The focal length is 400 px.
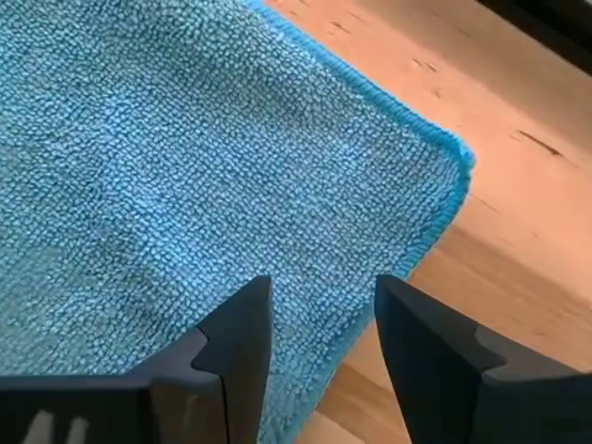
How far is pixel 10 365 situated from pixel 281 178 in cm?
8.2

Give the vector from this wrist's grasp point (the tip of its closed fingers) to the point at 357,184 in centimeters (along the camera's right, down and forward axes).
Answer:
(0.8, -2.9, 0.1)

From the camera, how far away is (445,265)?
11.0 centimetres

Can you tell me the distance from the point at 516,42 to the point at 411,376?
0.335ft

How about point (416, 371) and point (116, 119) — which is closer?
point (416, 371)

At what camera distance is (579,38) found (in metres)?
0.12

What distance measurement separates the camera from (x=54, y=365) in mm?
96

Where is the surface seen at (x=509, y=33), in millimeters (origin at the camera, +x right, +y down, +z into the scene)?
(64, -56, 120)

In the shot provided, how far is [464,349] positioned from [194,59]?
97mm

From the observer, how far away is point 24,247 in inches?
3.92

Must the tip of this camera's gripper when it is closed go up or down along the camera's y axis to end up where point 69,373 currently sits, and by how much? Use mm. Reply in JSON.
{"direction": "down", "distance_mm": 18}

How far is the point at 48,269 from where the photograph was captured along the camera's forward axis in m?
0.10

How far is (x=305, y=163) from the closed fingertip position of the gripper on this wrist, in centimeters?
3.6

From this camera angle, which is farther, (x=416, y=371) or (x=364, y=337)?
(x=364, y=337)

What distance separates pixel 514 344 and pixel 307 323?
0.164 feet

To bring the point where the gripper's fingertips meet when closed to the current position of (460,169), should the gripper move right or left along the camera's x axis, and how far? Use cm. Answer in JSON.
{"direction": "right", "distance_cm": 3.7}

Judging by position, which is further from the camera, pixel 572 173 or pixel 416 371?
pixel 572 173

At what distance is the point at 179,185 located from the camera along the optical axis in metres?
0.11

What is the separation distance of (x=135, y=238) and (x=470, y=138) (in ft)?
0.32

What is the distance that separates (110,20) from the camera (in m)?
0.11

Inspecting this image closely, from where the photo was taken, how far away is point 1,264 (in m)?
0.10

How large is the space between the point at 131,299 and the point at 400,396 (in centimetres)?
6.8

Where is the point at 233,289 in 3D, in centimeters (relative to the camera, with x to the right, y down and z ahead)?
(-1.6, 1.7, 10.4)

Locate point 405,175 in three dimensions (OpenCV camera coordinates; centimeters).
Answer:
(3.0, -1.3, 11.1)

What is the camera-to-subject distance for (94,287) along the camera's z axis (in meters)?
0.10
